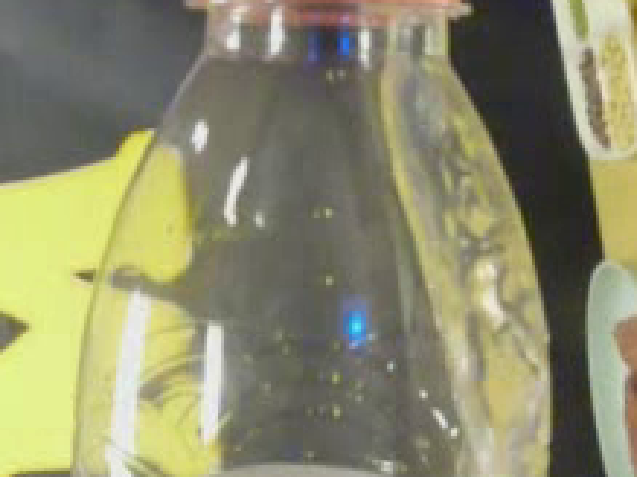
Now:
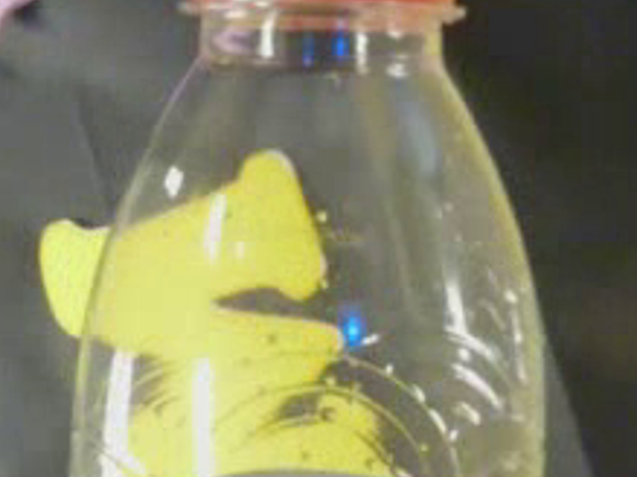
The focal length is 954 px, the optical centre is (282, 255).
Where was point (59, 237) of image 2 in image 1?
out of view
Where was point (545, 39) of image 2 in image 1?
hidden
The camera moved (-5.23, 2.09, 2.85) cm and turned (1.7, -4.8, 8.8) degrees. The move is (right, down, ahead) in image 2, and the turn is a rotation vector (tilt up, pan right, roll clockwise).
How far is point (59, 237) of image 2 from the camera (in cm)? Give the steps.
Same point in image 1: out of view, so can't triangulate
Depth by eye: about 91.2 cm
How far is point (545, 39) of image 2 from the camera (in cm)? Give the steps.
Same point in image 1: hidden, so can't triangulate
Depth by eye: about 73.6 cm
